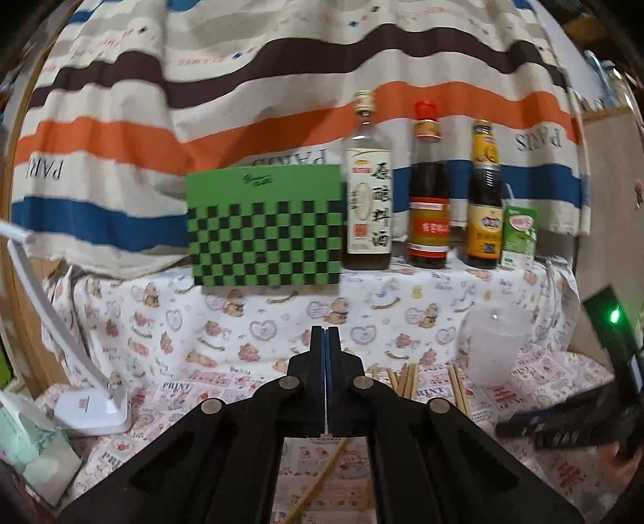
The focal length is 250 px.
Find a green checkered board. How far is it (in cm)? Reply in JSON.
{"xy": [266, 226], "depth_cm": 25.5}
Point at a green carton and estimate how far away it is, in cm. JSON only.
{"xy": [519, 238], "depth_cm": 32.3}
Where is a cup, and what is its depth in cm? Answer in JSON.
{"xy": [493, 347], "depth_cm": 24.9}
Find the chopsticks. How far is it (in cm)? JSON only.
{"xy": [407, 381], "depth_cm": 29.9}
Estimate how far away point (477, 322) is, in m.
0.28
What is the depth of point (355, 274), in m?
0.31
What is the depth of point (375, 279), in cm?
30.3
